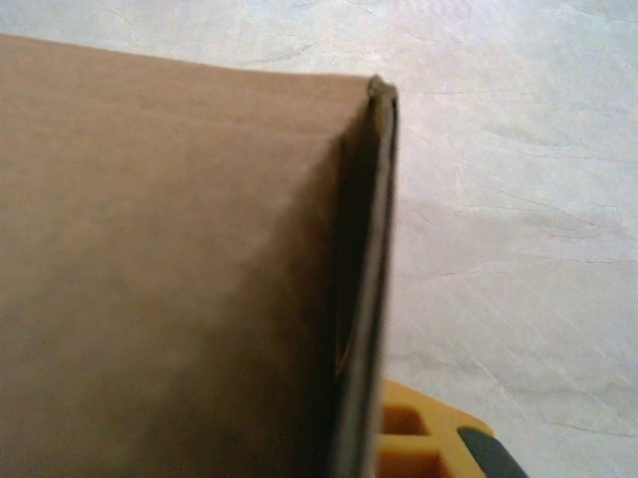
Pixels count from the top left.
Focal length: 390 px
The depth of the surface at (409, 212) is 20.9 cm.
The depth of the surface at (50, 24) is 37.9 cm.
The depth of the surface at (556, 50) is 27.8 cm.
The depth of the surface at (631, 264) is 18.0 cm.
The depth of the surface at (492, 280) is 18.2 cm.
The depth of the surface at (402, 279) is 18.7 cm.
